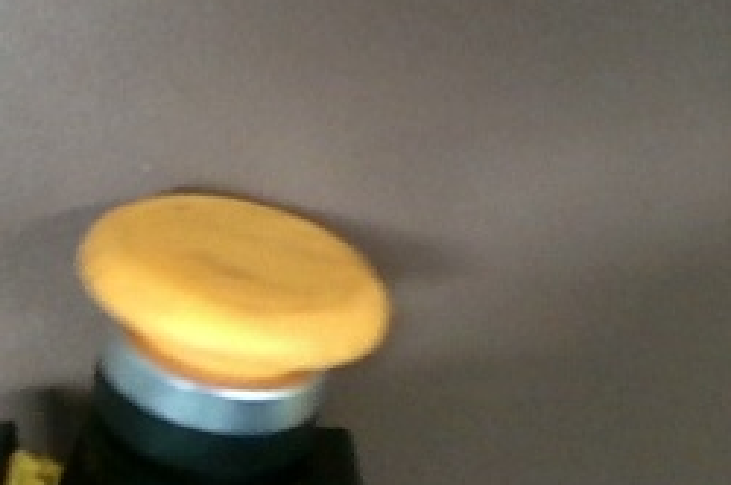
[INFO] the orange-yellow cap at 235,290 width across: 1.5 inches
